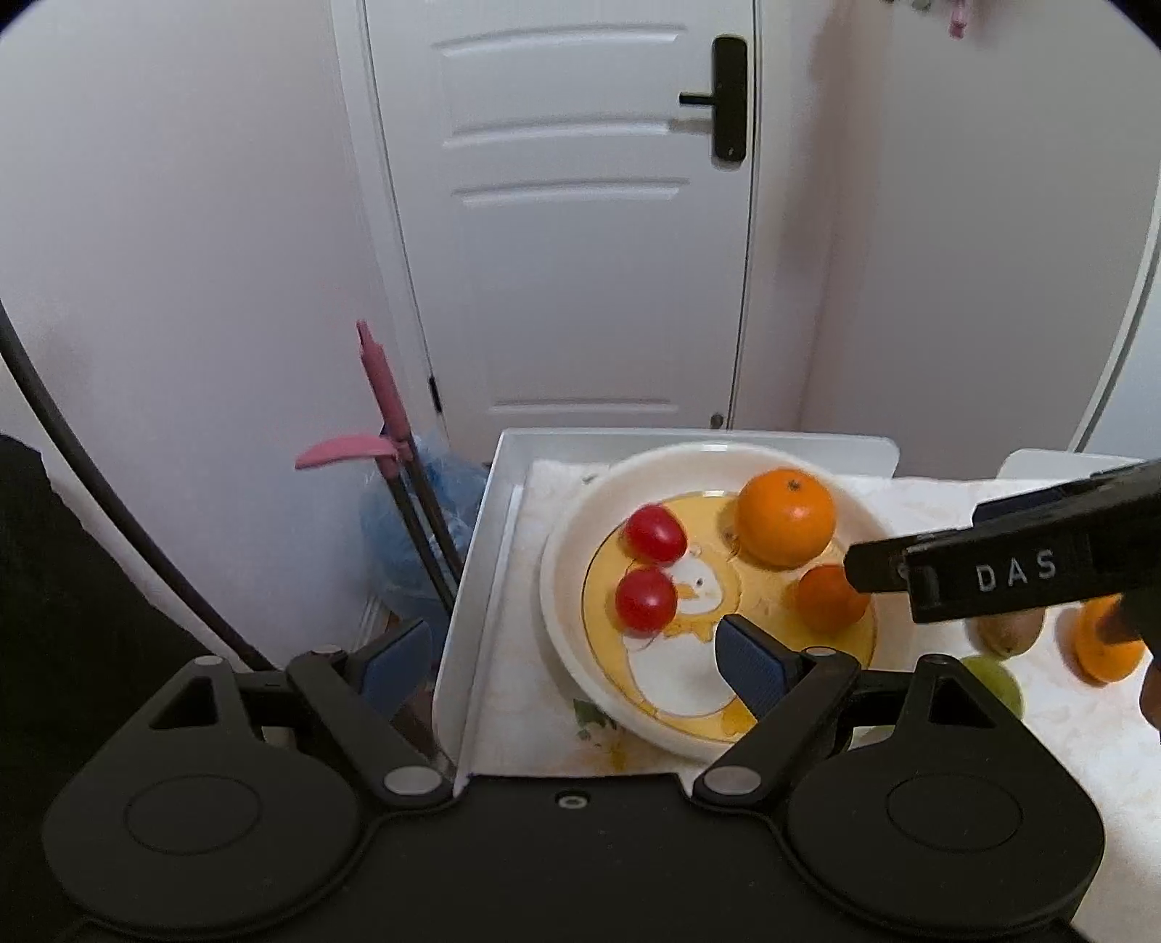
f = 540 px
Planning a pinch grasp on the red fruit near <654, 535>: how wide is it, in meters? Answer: I'd estimate 0.030m.
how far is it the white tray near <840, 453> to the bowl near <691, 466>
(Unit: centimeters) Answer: 10.6cm or so.
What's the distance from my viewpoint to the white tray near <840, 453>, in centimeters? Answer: 32.8cm, roughly.
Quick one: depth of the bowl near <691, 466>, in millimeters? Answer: I'd estimate 325mm.
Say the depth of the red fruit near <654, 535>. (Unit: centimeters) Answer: Around 28.5cm.
